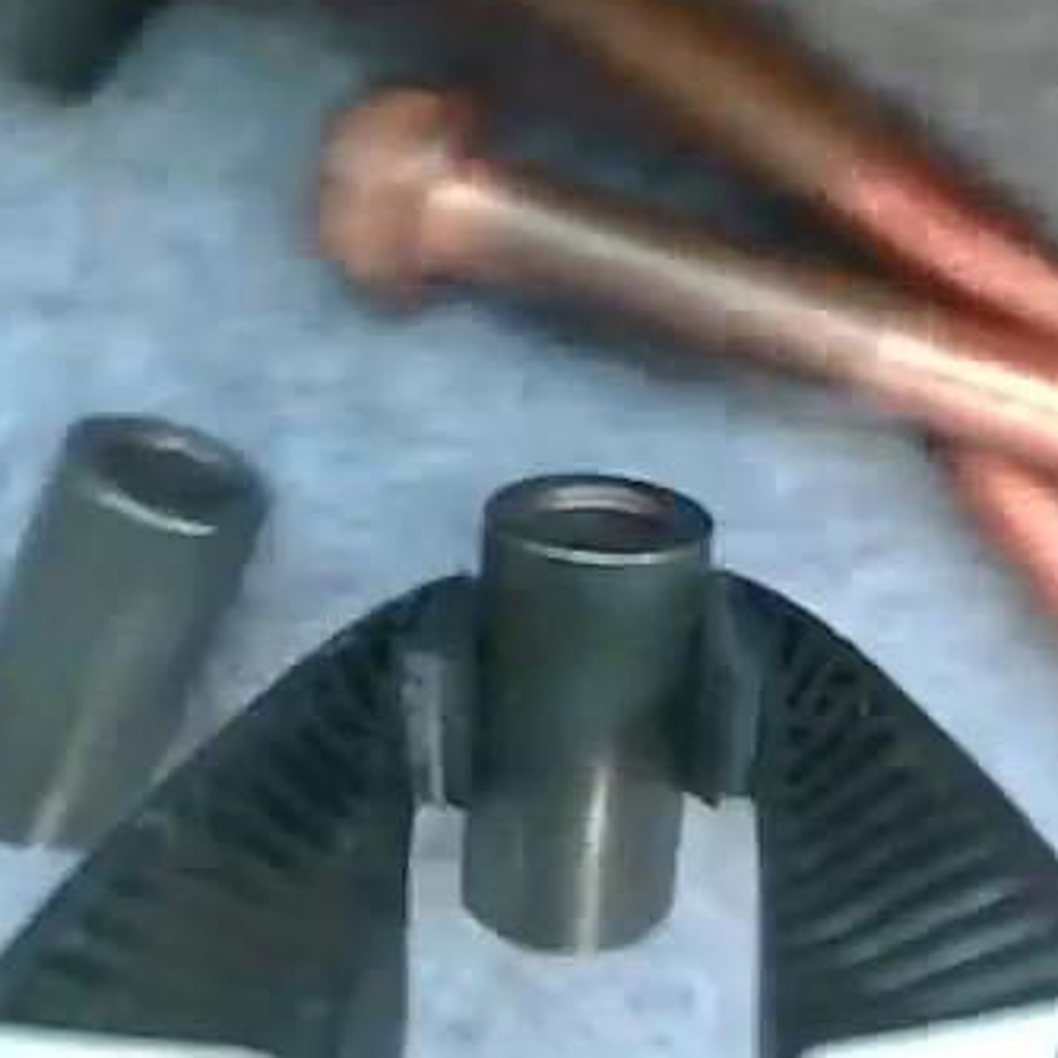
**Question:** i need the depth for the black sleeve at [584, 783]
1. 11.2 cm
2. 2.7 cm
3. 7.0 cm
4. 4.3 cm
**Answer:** 1. 11.2 cm

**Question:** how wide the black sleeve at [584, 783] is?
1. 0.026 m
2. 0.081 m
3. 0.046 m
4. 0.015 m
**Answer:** 1. 0.026 m

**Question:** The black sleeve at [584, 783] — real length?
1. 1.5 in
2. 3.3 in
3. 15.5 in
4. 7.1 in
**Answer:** 1. 1.5 in

